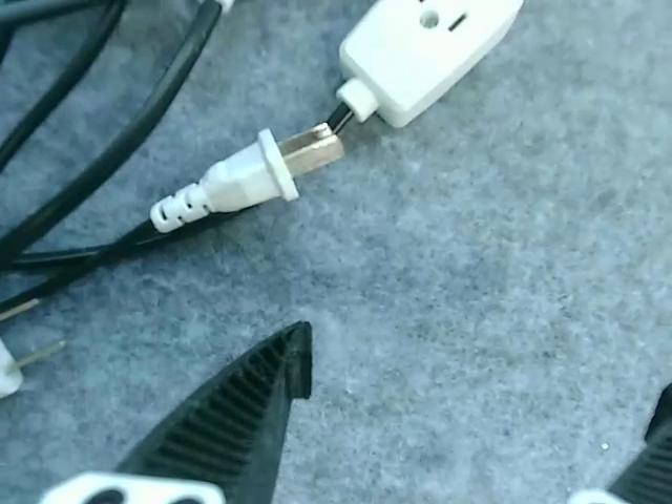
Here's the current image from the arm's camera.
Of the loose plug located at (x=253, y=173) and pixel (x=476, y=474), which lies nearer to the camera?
the loose plug located at (x=253, y=173)
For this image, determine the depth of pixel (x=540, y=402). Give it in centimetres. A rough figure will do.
roughly 15 centimeters
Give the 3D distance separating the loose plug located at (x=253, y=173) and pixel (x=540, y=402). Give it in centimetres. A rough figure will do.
roughly 11 centimeters
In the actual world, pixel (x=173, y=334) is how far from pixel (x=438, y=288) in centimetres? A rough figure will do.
roughly 8 centimeters
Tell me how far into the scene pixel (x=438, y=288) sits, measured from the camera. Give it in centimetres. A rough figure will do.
roughly 14 centimeters
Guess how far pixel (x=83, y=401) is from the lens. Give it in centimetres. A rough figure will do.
roughly 13 centimeters
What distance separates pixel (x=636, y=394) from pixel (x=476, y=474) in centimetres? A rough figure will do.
roughly 6 centimeters
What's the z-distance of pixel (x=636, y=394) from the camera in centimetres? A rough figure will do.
roughly 15 centimeters
